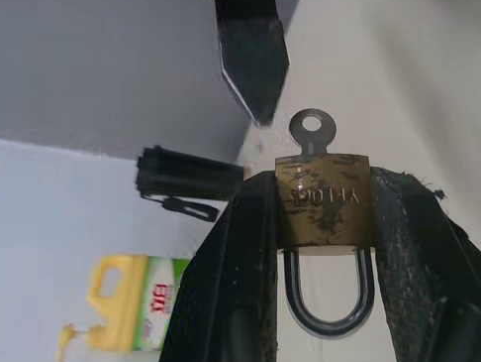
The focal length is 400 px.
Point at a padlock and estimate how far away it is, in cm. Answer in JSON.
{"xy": [325, 191], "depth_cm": 9.0}
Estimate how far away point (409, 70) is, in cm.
28.0
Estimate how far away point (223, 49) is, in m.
0.134
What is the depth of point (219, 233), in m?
0.073
